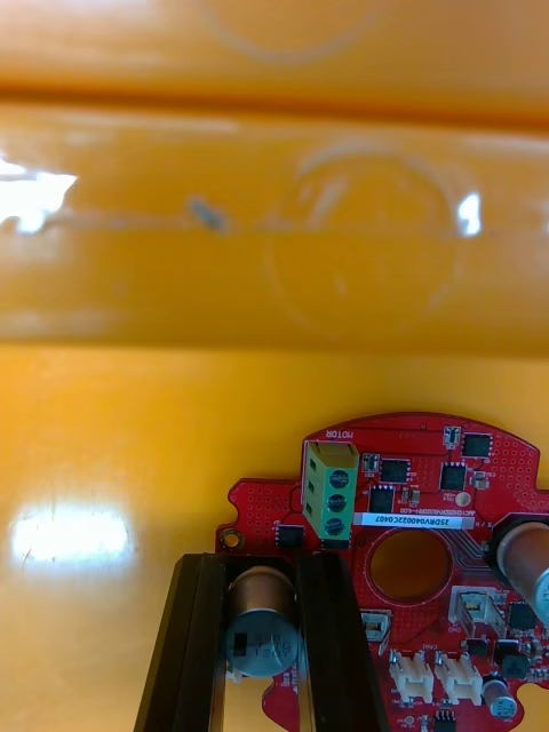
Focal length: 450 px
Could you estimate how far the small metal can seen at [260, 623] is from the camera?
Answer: about 8.8 cm
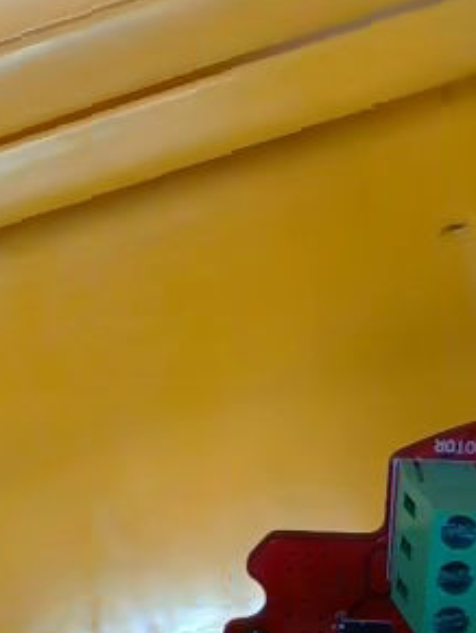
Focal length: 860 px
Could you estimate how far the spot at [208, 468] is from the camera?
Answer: about 26.5 cm
